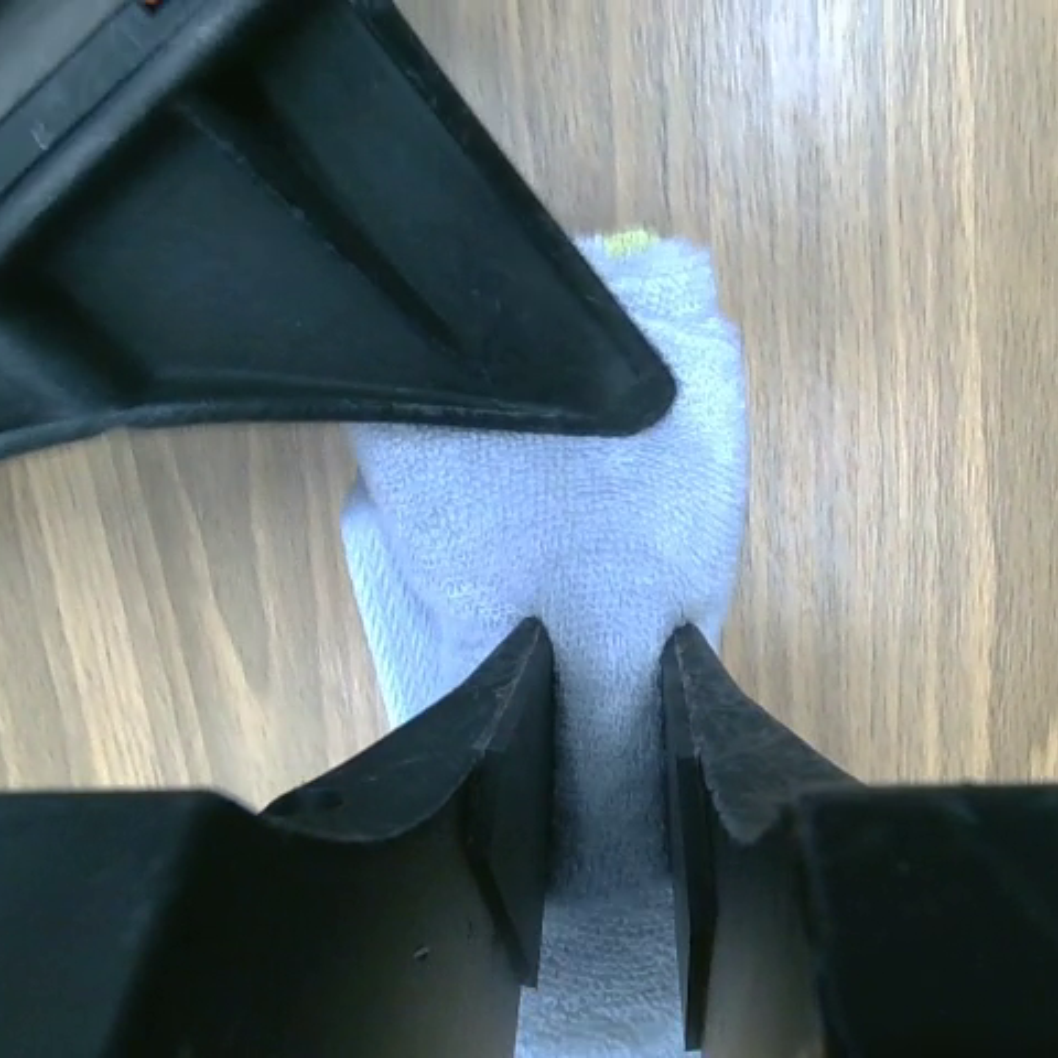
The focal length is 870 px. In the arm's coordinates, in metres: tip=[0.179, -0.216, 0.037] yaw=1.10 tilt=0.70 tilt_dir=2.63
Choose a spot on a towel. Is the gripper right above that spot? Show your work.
Towel: pixel (607, 538)
Spot straight below the gripper: (611, 635)
Gap right in the image: about 0.000 m
Gap up in the image: about 0.018 m
Image right, in the arm's axes = (cos(yaw), sin(yaw)) = (cos(1.10), sin(1.10)) = (0.454, 0.891)
Image up, in the arm's axes = (-sin(yaw), cos(yaw)) = (-0.891, 0.454)
Move = gap right * image right + gap up * image up = 0.000 * (0.454, 0.891) + 0.018 * (-0.891, 0.454) = (-0.016, 0.008) m
Goal = tip + move = (0.179, -0.216) + (-0.016, 0.008) = (0.163, -0.208) m
Length of the move = sqrt((-0.016)^2 + 0.008^2) = 0.018 m
Lined up (within 0.02 m)? 0.018 < 0.02, so yes
